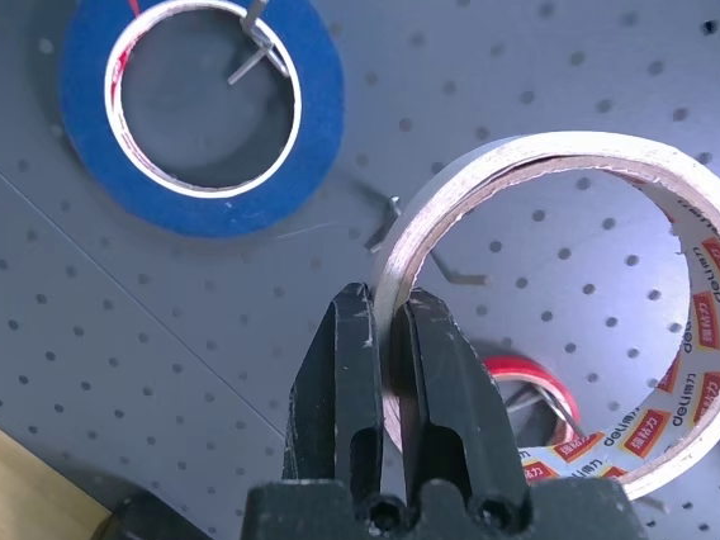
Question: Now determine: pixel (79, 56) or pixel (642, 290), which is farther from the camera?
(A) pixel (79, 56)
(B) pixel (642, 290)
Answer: B

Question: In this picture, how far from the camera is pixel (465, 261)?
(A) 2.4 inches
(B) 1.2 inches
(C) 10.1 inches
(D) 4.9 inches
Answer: C

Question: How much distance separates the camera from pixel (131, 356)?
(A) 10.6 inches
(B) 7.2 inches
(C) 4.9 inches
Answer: A

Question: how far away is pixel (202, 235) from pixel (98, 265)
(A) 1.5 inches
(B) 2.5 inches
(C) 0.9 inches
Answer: B

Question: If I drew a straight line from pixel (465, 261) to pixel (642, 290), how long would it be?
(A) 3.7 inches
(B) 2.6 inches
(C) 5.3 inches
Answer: A

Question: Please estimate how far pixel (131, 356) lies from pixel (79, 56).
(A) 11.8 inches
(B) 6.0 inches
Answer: B

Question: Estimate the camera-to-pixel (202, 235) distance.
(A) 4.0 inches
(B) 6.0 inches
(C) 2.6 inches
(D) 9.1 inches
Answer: D

